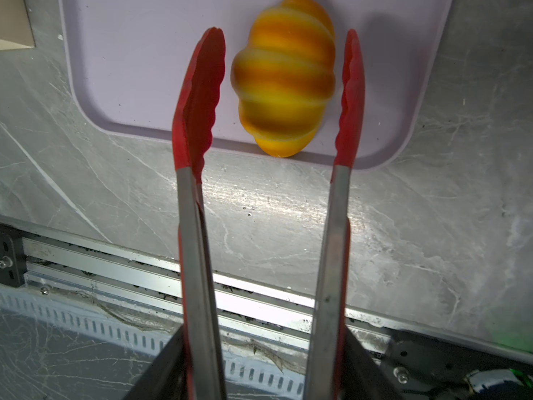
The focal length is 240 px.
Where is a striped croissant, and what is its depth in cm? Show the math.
Pixel: (283, 78)
Endpoints: (236, 55), (332, 94)
Size in pixels = sqrt((332 - 236)**2 + (94 - 55)**2) = 104 px
Physical size ~ 6.2 cm
Depth = focal length * physical size / size in pixels = 240 * 6.2 / 104 = 14.3 cm
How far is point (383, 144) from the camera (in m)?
0.182
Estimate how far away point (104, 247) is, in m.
0.259
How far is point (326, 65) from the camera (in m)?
0.144
